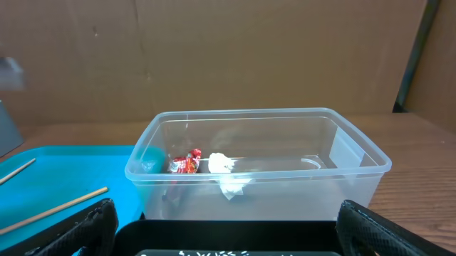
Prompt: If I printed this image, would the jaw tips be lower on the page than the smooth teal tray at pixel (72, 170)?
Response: Yes.

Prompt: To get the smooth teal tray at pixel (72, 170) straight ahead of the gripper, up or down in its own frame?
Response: Shift down.

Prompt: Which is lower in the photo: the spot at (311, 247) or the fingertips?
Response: In the photo, the spot at (311, 247) appears lower than the fingertips.

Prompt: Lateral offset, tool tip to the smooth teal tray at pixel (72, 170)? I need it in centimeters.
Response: Around 28.8cm left.

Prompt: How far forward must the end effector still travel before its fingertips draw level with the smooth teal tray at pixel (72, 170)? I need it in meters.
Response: Around 0.280m to go.

